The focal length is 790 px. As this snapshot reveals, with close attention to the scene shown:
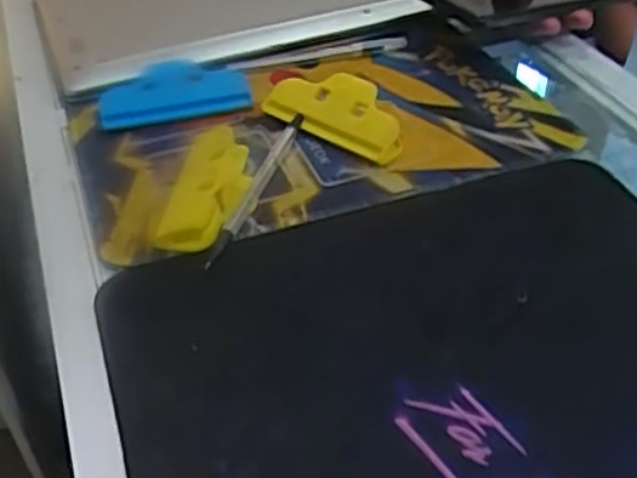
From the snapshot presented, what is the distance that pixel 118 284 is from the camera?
409 mm

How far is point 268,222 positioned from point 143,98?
15.5 centimetres

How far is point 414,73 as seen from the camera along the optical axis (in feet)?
1.894

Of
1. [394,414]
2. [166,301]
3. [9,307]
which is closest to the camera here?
[394,414]

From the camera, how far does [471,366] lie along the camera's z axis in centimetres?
35.8

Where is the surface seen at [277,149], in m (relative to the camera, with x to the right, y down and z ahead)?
(-0.026, -0.056, 0.494)

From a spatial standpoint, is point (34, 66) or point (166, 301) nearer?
point (166, 301)

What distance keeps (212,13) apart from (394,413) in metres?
0.522

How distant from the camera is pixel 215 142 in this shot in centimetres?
48.4

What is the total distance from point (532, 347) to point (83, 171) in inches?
11.54

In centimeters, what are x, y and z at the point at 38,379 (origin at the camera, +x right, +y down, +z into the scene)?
(-42.9, 21.4, 120.1)

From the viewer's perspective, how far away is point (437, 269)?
41.3cm

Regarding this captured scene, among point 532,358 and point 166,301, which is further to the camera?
point 166,301

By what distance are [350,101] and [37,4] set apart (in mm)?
318

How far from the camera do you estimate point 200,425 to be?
0.334 m

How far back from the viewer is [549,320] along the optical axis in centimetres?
37.6

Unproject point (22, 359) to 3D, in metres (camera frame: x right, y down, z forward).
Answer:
(-0.453, 0.185, 1.199)

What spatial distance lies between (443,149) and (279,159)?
10.3cm

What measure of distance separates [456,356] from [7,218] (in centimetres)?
101.7

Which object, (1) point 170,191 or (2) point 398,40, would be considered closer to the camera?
(1) point 170,191

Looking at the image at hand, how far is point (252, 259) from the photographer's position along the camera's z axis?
428 millimetres

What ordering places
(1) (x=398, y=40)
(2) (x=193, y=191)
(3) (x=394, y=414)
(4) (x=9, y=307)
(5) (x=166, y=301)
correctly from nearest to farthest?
(3) (x=394, y=414)
(5) (x=166, y=301)
(2) (x=193, y=191)
(1) (x=398, y=40)
(4) (x=9, y=307)

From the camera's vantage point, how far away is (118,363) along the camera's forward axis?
358 mm
